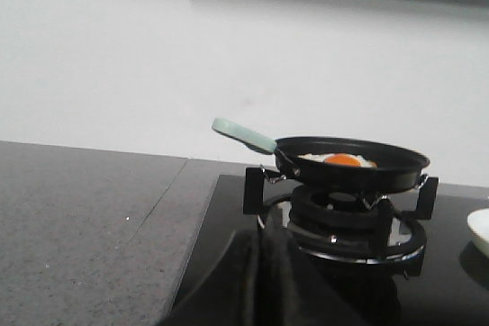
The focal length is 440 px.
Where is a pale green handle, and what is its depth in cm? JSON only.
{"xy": [244, 134], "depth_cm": 38.6}
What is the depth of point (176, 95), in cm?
72.0
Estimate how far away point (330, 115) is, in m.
0.73
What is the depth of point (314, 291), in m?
0.09
